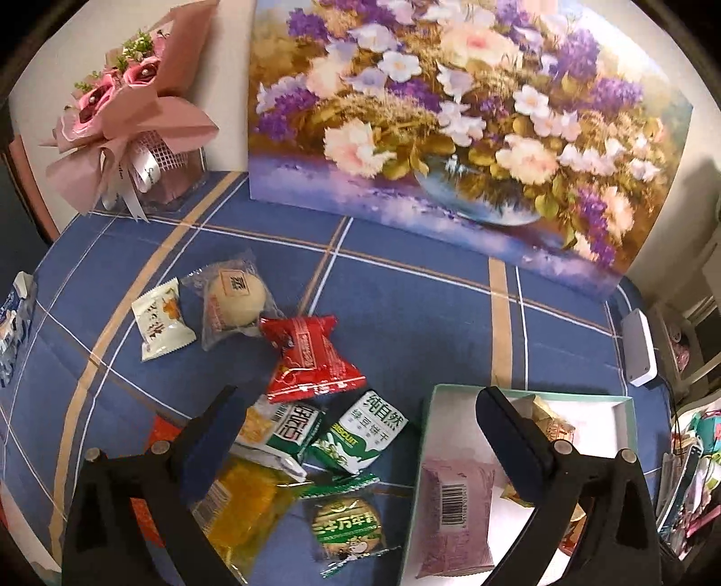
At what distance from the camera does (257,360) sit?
0.792ft

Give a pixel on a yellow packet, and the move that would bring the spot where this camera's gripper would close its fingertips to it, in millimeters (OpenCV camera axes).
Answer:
[243, 504], offset (-79, 98, 12)

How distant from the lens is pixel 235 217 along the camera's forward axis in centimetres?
34.6

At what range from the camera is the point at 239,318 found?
0.227 m

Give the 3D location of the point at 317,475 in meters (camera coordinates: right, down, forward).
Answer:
(-0.034, 0.133, 0.192)

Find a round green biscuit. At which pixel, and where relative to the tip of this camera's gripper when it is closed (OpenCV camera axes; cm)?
(347,525), offset (-0.9, 12.1, 2.4)

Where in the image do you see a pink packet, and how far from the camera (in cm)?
(455,509), 15.0 cm

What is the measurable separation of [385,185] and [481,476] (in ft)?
1.055

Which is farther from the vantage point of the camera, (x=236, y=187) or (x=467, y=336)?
(x=236, y=187)

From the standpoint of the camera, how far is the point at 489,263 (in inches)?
13.31

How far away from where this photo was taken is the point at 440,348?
0.264 m

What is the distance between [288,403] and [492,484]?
0.173 metres

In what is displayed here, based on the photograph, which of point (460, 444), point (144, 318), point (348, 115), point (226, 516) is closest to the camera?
point (226, 516)

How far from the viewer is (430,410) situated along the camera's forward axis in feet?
0.652

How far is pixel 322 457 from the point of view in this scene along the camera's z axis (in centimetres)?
18.9

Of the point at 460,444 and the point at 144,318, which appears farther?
the point at 144,318

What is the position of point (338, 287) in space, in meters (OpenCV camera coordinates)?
(-0.023, -0.023, 0.294)

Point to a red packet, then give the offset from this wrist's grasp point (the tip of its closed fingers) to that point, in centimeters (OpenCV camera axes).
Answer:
(311, 360), offset (-3.5, 0.3, 6.8)

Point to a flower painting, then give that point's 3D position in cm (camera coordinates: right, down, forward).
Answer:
(450,112), at (9.9, -21.4, 23.4)

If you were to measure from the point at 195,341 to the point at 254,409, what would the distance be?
0.114m

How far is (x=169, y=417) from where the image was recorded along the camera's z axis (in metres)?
0.198

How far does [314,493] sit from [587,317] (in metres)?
0.415

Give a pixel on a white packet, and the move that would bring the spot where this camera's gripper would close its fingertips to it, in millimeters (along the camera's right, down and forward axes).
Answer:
(160, 318), offset (-204, -26, 101)
